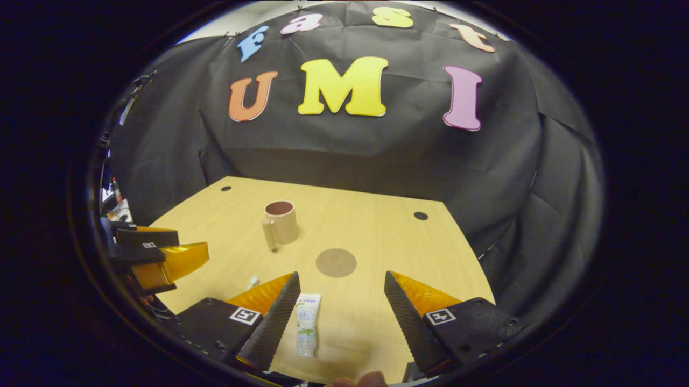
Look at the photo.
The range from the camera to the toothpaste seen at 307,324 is 0.20m.
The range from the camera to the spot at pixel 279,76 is 0.56m.
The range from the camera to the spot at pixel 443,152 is 0.56m.
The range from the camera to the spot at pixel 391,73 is 0.48m.
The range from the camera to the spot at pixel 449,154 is 0.56m.
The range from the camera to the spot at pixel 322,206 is 0.58m.
